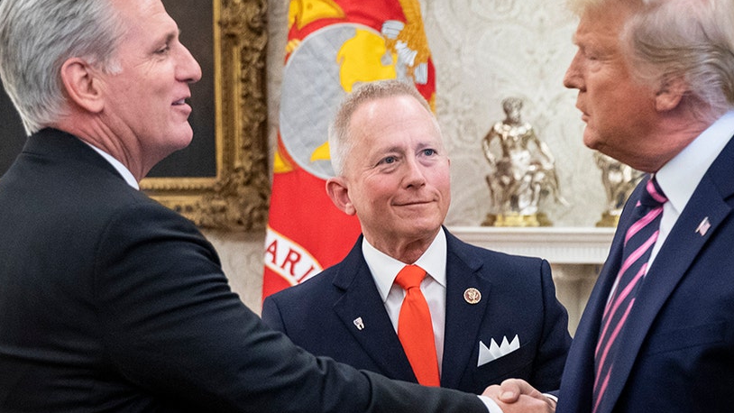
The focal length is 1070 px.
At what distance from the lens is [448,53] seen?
5.09 meters

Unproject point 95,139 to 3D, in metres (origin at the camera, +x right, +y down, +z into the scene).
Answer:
(-0.54, -0.13, 2.17)

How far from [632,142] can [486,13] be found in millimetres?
3101

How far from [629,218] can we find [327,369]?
0.70m

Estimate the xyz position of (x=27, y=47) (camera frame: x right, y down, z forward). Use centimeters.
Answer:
(-66, -31, 214)

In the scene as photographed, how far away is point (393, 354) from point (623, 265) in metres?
0.58

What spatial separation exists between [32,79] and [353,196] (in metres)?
0.85

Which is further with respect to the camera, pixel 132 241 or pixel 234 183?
pixel 234 183

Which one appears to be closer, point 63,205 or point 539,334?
point 63,205

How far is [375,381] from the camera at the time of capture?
212 centimetres

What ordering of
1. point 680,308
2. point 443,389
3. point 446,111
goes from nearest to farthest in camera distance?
point 680,308
point 443,389
point 446,111

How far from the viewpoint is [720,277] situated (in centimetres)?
177

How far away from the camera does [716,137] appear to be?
1.98m

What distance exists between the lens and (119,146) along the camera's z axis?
2.20 meters

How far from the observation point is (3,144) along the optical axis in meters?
5.25

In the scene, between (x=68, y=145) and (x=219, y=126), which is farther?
(x=219, y=126)

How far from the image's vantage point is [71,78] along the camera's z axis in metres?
2.14

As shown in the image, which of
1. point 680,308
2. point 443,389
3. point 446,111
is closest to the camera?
point 680,308

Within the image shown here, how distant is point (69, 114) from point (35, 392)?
55 centimetres

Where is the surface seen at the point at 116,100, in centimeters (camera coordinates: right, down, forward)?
(-50, -21, 217)

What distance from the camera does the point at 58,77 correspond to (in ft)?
7.02

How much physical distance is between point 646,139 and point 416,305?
71cm

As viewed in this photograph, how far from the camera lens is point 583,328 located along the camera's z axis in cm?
211
